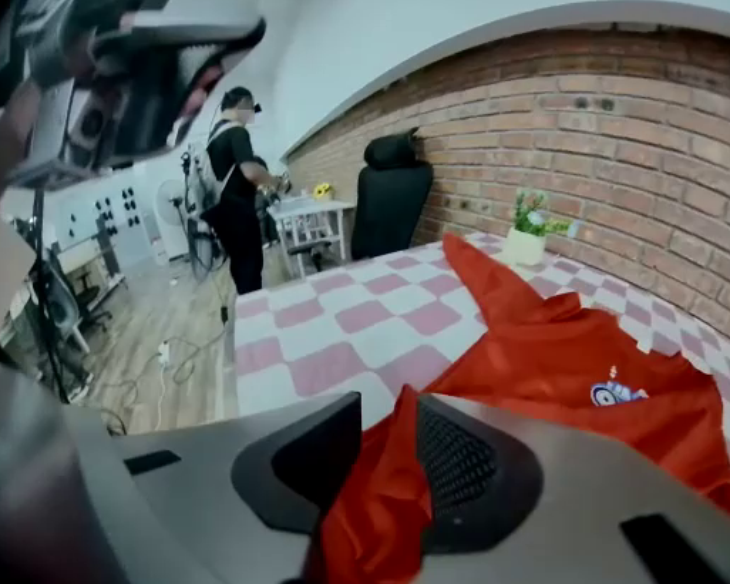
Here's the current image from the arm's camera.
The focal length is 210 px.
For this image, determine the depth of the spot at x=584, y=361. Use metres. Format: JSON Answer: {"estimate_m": 0.18}
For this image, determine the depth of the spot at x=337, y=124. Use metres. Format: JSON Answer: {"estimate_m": 1.48}
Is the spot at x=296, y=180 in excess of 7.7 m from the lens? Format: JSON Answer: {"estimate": false}
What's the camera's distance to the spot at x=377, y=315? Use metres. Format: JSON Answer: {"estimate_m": 0.34}
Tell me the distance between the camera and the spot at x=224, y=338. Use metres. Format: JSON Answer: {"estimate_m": 1.61}
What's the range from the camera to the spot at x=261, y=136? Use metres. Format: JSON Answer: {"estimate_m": 3.15}
